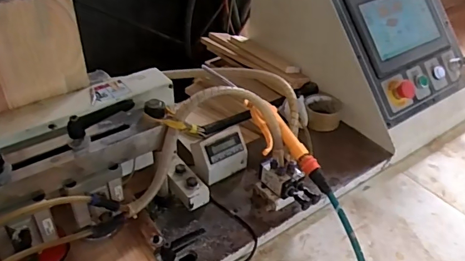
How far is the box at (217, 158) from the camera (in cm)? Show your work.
Edge pixels: (178, 154), (245, 142)
Physical size ≈ 12.5 cm
Size in pixels = √((245 - 178)² + (154 - 142)²) = 68 px
Focal length ≈ 420 px
Distance = focal length · physical size / size in pixels = 420 · 12.5 / 68 = 77.2 cm
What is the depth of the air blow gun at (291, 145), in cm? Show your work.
Edge pixels: (244, 99), (332, 193)
Physical size ≈ 20.1 cm
Size in pixels = √((332 - 244)² + (193 - 99)²) = 129 px
Distance = focal length · physical size / size in pixels = 420 · 20.1 / 129 = 65.4 cm
